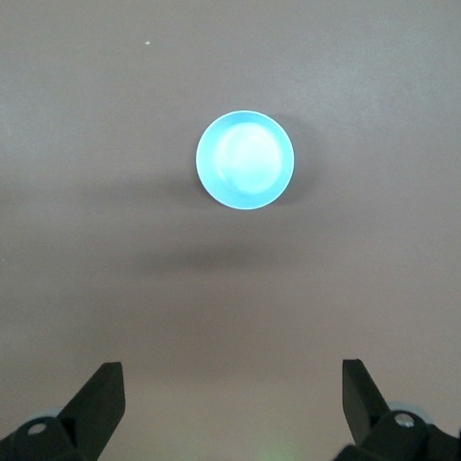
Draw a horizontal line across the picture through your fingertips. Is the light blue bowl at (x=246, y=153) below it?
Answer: no
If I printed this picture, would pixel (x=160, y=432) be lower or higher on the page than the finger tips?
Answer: lower
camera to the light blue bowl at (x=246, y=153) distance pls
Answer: 19.1 in
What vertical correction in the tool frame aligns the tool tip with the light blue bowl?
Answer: up by 4.9 in
